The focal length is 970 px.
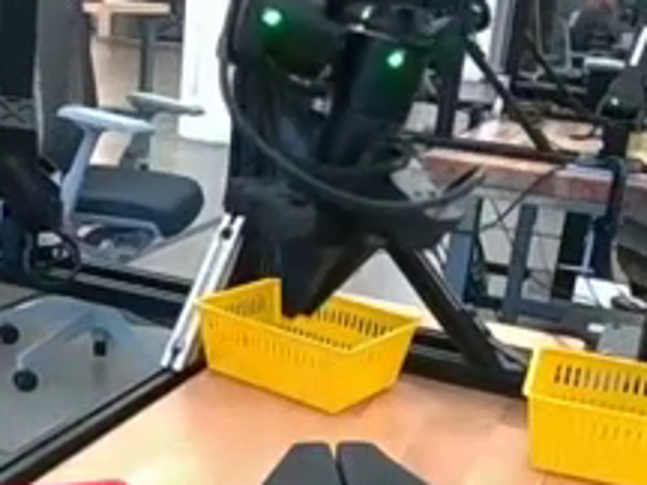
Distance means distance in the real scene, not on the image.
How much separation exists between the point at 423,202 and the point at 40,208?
456 millimetres

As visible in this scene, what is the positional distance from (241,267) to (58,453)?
0.941 feet

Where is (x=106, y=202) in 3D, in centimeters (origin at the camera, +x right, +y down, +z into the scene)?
(-63.3, -11.4, 277.6)

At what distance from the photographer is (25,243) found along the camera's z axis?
38.04 inches

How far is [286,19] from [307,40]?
0.062 ft

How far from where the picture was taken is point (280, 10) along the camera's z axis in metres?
0.610

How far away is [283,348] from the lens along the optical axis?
746 millimetres

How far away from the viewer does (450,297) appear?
81.1 cm

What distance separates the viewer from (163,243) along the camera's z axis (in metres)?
2.798

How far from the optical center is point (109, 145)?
311.2 centimetres

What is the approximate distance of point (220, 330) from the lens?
2.555ft

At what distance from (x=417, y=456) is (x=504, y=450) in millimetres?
69

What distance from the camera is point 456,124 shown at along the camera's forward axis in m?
2.473

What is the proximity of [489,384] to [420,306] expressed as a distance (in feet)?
0.295

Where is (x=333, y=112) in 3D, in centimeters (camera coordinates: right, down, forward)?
(0.5, -8.5, 65.3)

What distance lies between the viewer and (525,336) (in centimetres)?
92.0

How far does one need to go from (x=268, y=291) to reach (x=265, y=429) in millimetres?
173

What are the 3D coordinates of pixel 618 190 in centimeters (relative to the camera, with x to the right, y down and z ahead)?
(57.1, -9.8, 194.2)
